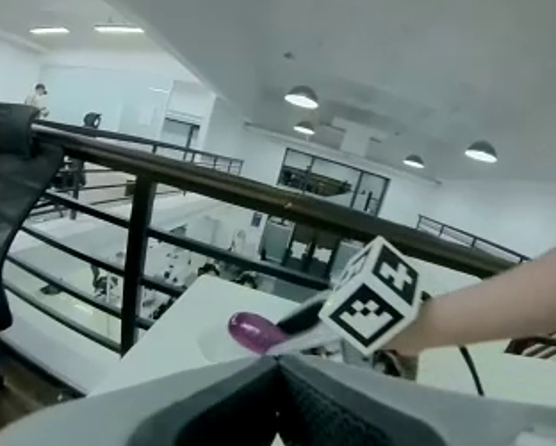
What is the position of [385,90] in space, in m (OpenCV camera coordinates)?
(2.057, -2.559, 4.672)

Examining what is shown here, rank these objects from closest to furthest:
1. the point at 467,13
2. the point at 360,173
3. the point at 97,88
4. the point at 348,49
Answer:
the point at 467,13
the point at 348,49
the point at 97,88
the point at 360,173

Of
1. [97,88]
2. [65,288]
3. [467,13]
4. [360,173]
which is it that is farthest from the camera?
[360,173]

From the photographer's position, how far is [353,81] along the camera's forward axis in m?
4.738

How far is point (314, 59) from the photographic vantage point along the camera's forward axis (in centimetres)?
439.7

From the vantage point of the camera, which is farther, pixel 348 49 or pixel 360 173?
pixel 360 173

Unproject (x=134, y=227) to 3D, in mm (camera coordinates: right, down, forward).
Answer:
(-458, 12, 800)

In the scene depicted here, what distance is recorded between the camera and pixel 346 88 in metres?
5.104

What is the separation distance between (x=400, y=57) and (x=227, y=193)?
14.211ft

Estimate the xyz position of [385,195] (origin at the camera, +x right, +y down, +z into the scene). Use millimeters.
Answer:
(3108, -809, 7429)

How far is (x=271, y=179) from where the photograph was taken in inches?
302.70

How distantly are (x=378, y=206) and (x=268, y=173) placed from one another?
333.1 centimetres

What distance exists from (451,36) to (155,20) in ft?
11.759

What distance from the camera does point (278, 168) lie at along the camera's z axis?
7667 millimetres

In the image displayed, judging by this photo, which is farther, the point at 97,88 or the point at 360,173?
the point at 360,173

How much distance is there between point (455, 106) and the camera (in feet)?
14.067

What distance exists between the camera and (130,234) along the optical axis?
2.640 feet

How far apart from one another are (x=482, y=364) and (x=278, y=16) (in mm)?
4530

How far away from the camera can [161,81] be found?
15.862ft

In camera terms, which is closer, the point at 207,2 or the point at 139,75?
the point at 207,2

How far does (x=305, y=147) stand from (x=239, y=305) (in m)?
7.271

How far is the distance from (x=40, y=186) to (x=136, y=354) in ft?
2.211

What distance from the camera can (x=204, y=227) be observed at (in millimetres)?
7435
